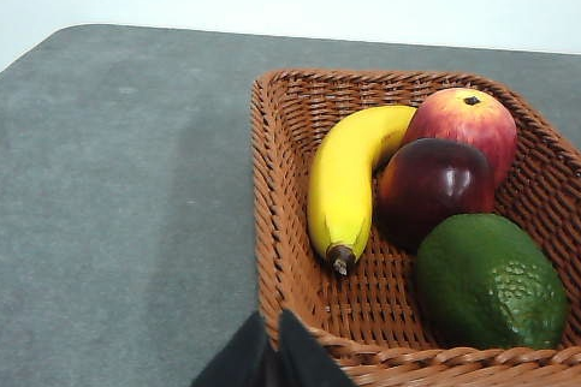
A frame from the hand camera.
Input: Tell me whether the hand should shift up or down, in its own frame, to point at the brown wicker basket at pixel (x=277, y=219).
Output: down
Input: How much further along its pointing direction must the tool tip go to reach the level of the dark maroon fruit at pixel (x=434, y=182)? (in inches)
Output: 6.7 inches
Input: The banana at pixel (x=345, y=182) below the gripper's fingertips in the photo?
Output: no
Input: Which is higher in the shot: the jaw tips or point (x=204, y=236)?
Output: point (x=204, y=236)
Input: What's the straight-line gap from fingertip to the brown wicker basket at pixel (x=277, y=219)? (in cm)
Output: 13.3 centimetres
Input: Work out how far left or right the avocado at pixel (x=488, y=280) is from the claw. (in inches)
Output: right by 3.6 inches
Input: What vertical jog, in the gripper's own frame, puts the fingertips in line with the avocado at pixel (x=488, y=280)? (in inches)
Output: down by 1.8 inches
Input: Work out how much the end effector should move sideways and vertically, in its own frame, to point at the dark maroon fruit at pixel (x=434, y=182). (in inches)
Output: right by 3.4 inches; down by 0.9 inches
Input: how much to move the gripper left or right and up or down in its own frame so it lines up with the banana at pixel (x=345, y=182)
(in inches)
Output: right by 1.6 inches; down by 1.2 inches
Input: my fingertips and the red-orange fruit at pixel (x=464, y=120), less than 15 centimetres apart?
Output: no
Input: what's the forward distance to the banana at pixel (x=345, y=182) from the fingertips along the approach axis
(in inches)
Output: 7.5 inches
